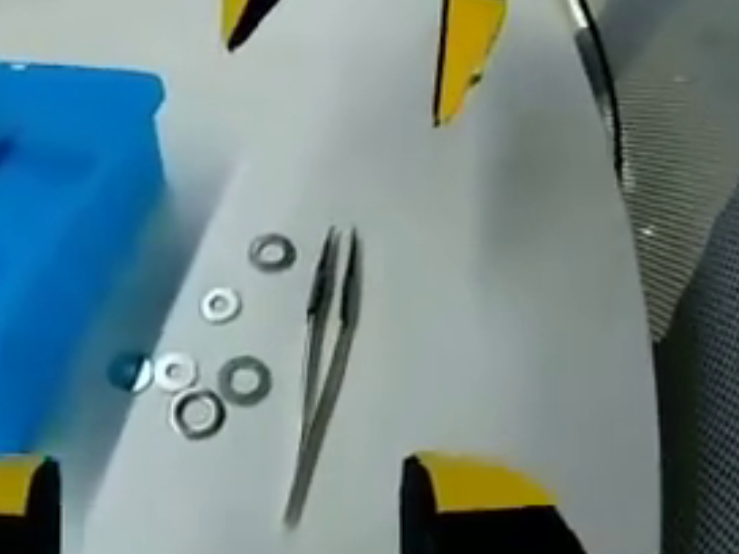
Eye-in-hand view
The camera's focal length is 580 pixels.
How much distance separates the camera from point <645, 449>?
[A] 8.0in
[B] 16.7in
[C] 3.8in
[A]
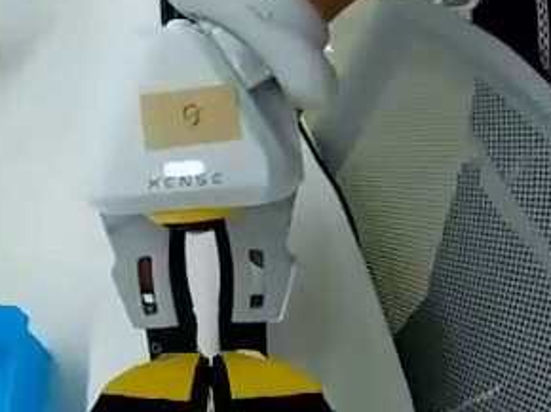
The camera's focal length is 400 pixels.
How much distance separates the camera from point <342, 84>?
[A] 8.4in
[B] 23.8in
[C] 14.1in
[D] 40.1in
[C]
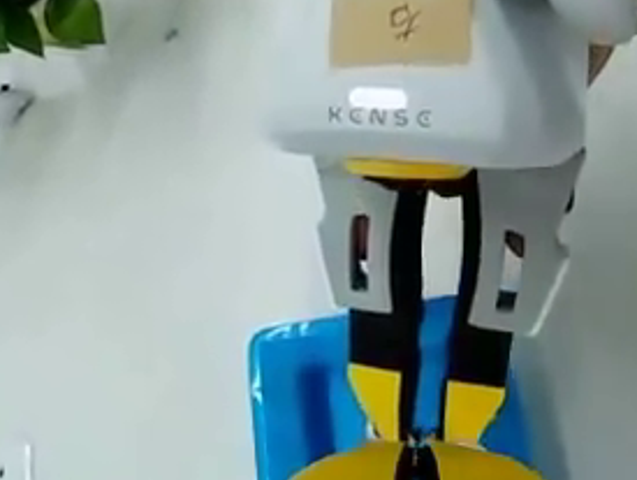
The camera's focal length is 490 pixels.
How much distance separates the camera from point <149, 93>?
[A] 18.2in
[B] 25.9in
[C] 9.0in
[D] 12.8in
[A]
